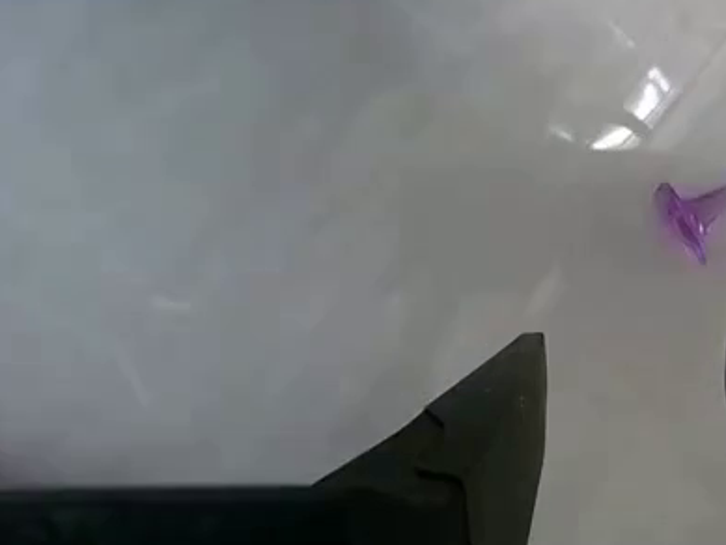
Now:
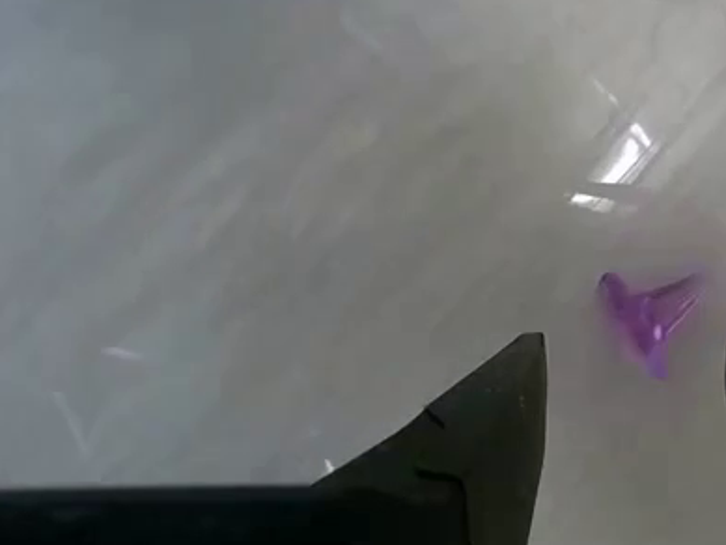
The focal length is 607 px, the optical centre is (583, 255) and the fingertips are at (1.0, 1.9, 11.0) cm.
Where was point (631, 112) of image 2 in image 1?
[649, 55]
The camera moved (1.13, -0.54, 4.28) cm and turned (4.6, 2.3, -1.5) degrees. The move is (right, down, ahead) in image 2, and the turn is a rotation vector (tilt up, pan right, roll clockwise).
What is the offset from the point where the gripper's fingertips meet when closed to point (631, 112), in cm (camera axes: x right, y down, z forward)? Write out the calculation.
Same point in image 1: (649, 55)
Lens distortion: small
With the camera's turn undone = (649, 55) rotated by (-4.6, -2.3, 1.5) degrees = (628, 110)
Shift in x = 628 - 631 = -3 px, too small to triangulate
Depth by eye ~ 12.0 cm
Right of the camera = (x - centre x) * depth / focal length = (631 - 583) * 12.0 / 607 = 0.9 cm
Down from the camera = (y - centre y) * depth / focal length = (112 - 255) * 12.0 / 607 = -2.8 cm
Offset = (right, down, depth) - fingertips = (0.9, -2.8, 12.0) - (1.0, 1.9, 11.0) = (-0.1, -4.7, 1.0) cm
Between the fingers? no
